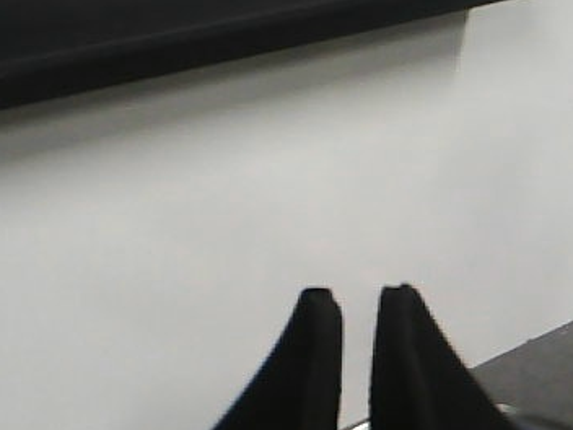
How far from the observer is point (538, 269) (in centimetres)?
63.7

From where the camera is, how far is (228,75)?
46.5 centimetres

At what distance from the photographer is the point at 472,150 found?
564 mm

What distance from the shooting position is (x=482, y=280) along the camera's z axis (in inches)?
24.14

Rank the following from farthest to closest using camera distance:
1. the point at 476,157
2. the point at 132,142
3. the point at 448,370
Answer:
the point at 476,157 > the point at 132,142 > the point at 448,370

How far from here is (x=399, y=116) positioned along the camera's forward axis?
528 millimetres

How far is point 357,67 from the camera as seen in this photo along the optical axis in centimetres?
50.1

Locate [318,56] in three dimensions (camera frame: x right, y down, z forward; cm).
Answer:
(1.9, -9.7, 48.6)

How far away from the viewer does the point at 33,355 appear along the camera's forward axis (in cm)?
47.2

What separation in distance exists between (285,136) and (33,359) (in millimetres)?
187

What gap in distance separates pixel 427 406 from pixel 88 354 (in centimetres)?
42.8

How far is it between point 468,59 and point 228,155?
182 mm

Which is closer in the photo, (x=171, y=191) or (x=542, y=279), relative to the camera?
(x=171, y=191)

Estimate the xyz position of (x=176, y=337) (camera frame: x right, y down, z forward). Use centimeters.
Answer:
(-6.6, 7.3, 51.0)

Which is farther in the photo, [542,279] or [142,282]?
[542,279]

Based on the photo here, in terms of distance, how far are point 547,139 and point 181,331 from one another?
301 millimetres

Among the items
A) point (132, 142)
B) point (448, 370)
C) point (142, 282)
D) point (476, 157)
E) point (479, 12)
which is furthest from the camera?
point (476, 157)

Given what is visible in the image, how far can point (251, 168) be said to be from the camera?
492mm

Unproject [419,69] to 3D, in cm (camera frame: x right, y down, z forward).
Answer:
(8.8, -9.6, 52.1)

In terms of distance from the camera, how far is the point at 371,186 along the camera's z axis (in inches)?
21.12

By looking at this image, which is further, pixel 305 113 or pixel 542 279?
pixel 542 279

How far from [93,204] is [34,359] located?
0.301ft

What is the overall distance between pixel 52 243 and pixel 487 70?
0.997ft
